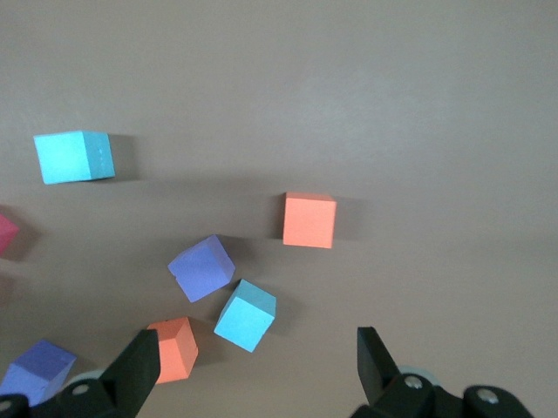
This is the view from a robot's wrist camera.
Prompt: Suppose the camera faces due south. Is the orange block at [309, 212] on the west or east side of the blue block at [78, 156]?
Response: west

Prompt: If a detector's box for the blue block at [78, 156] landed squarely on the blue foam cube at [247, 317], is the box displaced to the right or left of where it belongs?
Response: right

